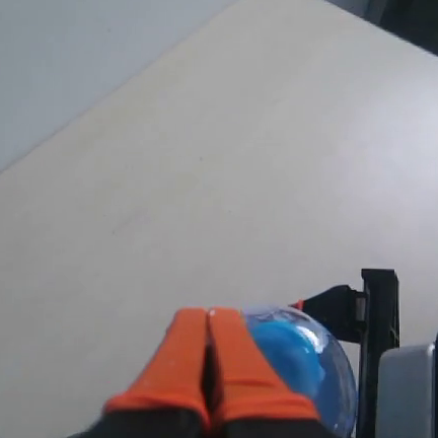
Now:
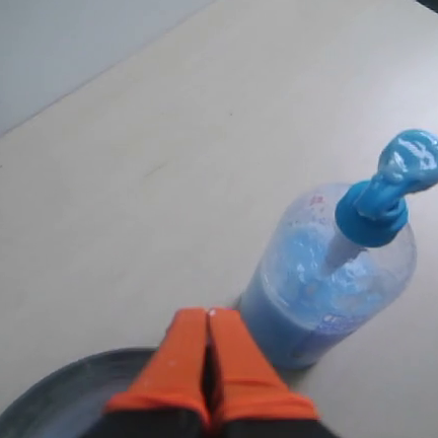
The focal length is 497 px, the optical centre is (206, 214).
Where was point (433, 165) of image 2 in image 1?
moved
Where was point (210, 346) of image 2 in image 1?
on the gripper
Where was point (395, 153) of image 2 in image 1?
moved
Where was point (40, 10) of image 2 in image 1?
out of view
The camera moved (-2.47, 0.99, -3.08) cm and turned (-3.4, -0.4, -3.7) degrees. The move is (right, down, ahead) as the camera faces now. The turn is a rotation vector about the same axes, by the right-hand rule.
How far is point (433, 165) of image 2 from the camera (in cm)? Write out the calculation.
Match in image 1: it moved, so can't triangulate
Depth ≈ 19.0 cm
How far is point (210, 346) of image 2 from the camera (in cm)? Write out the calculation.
Match in image 1: it moves with the camera, so can't triangulate
Depth ≈ 9.8 cm
